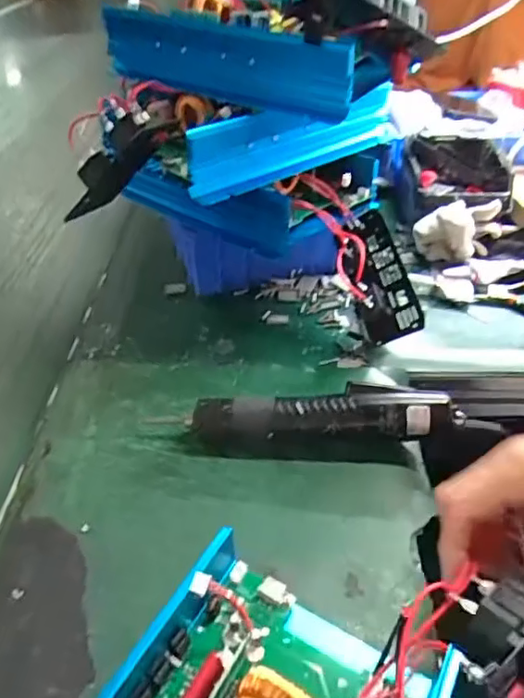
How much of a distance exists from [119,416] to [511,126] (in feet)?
1.992

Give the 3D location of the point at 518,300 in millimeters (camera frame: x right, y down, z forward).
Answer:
(265, -50, 577)

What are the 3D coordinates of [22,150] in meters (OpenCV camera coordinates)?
(-0.398, -0.331, 0.952)

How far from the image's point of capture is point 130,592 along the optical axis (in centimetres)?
36.3

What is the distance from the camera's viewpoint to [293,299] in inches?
23.77

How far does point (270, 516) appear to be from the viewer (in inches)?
15.91

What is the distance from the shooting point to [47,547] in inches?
15.09

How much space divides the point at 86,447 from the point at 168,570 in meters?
0.129

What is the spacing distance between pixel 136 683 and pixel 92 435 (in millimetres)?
211

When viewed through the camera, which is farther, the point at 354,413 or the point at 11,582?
the point at 354,413

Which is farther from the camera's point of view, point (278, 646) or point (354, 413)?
point (354, 413)

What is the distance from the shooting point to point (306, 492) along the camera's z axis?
417mm

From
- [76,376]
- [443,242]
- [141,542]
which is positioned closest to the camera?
[141,542]

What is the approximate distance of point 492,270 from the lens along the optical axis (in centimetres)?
60.2

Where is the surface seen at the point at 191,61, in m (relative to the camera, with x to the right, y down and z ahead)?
(-0.061, -0.246, 0.482)

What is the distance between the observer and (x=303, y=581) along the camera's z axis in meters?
0.366

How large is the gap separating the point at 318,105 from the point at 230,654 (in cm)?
38.6

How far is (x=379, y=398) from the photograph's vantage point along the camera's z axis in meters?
0.432

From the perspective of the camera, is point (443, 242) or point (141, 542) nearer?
point (141, 542)

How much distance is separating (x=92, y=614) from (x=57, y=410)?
0.183 meters

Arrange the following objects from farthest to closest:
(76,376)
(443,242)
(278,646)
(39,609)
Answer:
(443,242)
(76,376)
(39,609)
(278,646)

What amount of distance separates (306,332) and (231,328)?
0.244ft

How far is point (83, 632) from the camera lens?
13.56 inches
